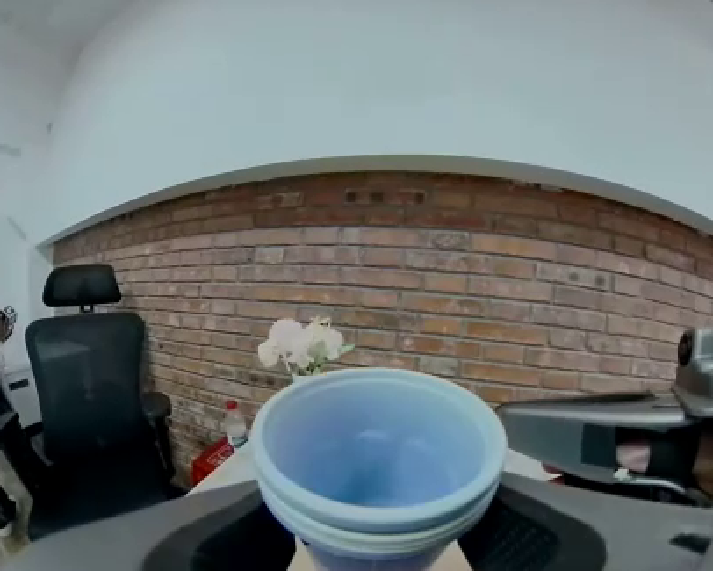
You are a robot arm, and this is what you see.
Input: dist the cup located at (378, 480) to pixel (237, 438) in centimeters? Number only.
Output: 80.2
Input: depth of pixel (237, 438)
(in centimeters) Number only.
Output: 68.2
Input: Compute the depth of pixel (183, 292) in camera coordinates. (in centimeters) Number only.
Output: 95.9
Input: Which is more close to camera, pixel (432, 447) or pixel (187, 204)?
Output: pixel (432, 447)
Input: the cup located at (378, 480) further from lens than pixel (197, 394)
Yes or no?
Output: No.
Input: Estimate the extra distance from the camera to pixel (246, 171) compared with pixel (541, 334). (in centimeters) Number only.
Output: 12.4
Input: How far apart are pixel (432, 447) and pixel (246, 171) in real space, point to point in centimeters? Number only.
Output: 85.6
